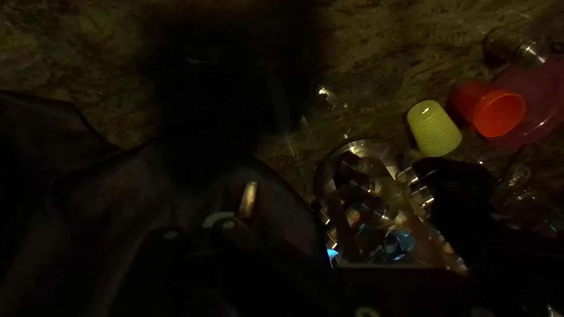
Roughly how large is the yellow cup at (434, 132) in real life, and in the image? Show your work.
Actual size: about 10.5 cm
Endpoints: (416, 103), (447, 153)
Size in pixels = sqrt((447 - 416)^2 + (153 - 103)^2) = 59 px
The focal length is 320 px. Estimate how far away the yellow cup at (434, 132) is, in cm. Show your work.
Depth = focal length * actual size / size in pixels = 320 * 10.5 / 59 = 56.9 cm
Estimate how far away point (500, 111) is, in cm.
52.4
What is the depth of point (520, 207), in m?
0.804
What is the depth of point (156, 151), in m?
0.545
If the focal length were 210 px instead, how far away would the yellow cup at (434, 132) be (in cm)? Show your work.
Depth = focal length * actual size / size in pixels = 210 * 10.5 / 59 = 37.4 cm
